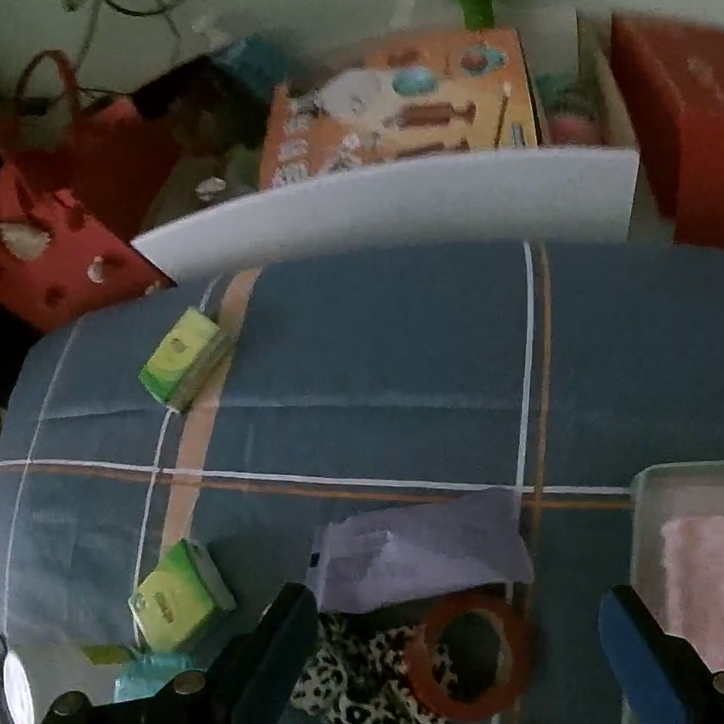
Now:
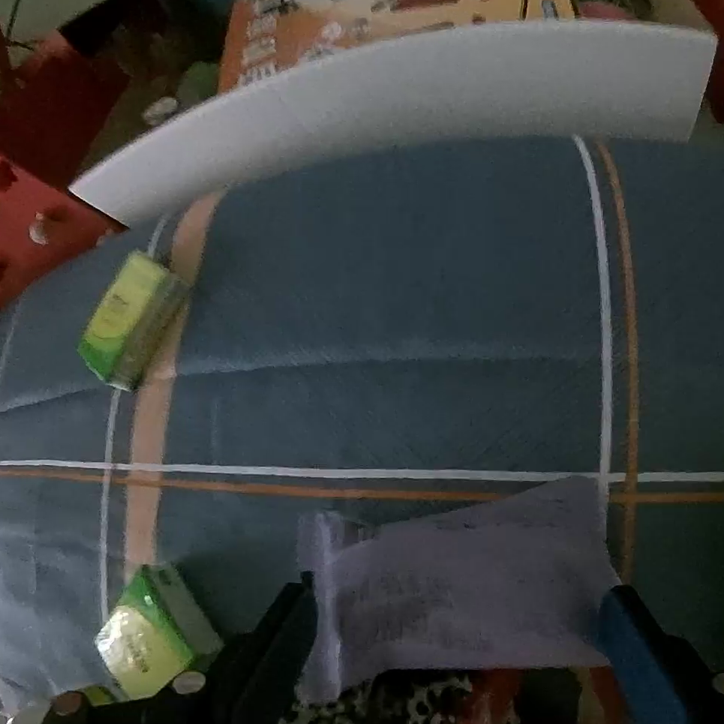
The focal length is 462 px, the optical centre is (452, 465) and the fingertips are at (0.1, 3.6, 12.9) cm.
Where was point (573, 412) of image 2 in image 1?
[499, 444]
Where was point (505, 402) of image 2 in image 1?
[452, 436]
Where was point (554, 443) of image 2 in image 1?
[485, 464]
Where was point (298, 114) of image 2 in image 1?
[320, 212]
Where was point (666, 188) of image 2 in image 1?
[588, 280]
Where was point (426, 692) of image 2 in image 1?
[384, 635]
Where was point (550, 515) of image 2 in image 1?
[479, 514]
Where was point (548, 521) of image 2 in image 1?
[478, 518]
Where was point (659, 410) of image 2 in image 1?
[563, 443]
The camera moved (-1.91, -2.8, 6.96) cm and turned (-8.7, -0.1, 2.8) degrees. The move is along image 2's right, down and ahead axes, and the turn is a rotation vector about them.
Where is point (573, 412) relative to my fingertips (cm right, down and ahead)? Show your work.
Same point in image 1: (499, 444)
Lens distortion: small
Without the rotation = (499, 444) rotated by (8.7, 0.1, -2.8) degrees = (498, 370)
Parallax in x = 498 - 573 = -75 px
Pixels from centre = 498 - 452 = 46 px
Depth = (focal length · move right - pixels from centre · move ahead) / parallax = (462 · (-1.91) - 46 · 6.96) / (-75) = (-882.42 - 320.16) / (-75) = -1202.58 / (-75) = 16.0 cm
Right of the camera = (x - centre x) · depth / focal length = (573 - 452) · 16.0 / 462 = 4.2 cm
Down from the camera = (y - centre y) · depth / focal length = (412 - 465) · 16.0 / 462 = -1.8 cm
Offset = (right, down, depth) - fingertips = (4.2, -1.8, 16.0) - (0.1, 3.6, 12.9) = (4.1, -5.4, 3.1) cm
Would the fingertips close on that exact spot? no
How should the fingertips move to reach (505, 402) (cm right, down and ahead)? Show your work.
Same point in image 1: (452, 436)
Lens distortion: small
Without the rotation = (452, 436) rotated by (8.7, 0.1, -2.8) degrees = (450, 364)
Parallax in x = 450 - 505 = -55 px
Pixels from centre = 450 - 452 = -2 px
Depth = (focal length · move right - pixels from centre · move ahead) / parallax = (462 · (-1.91) - (-2) · 6.96) / (-55) = (-882.42 - (-13.92)) / (-55) = -868.5 / (-55) = 15.8 cm
Right of the camera = (x - centre x) · depth / focal length = (505 - 452) · 15.8 / 462 = 1.8 cm
Down from the camera = (y - centre y) · depth / focal length = (402 - 465) · 15.8 / 462 = -2.2 cm
Offset = (right, down, depth) - fingertips = (1.8, -2.2, 15.8) - (0.1, 3.6, 12.9) = (1.7, -5.8, 2.9) cm
Would the fingertips close on that exact spot? no
